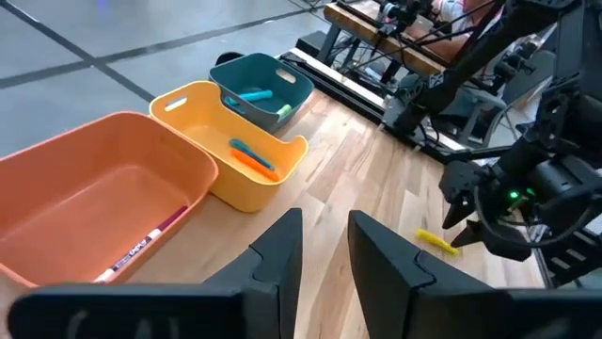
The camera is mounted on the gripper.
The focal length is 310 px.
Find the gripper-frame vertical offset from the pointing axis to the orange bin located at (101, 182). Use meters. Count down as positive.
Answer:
0.081
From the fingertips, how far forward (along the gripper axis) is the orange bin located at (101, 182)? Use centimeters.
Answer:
24.4
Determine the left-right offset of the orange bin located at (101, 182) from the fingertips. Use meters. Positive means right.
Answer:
-0.257
